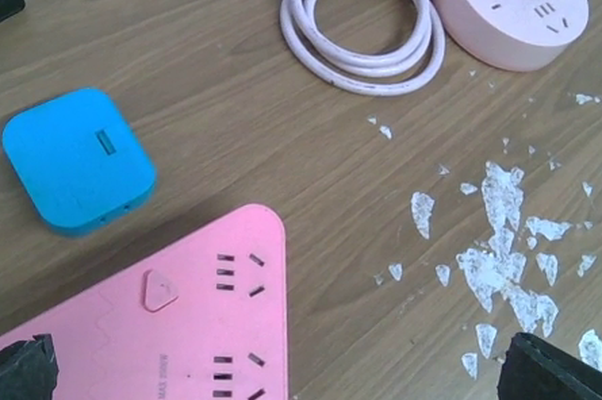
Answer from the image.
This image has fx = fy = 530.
Prompt: Turning the camera which way, left or right, would fail to move the small teal block at (79,161) toward the centre of the frame?
Response: right

Prompt: Suppose a camera move to centre the small teal block at (79,161) is too large. Which side of centre will the small teal block at (79,161) end up on, right or left?
Response: right

